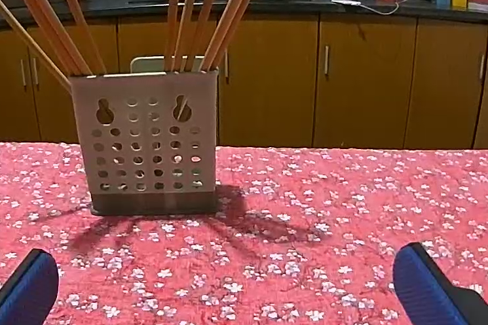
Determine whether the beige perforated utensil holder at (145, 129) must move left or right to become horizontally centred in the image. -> right
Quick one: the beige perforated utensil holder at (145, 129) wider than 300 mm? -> no
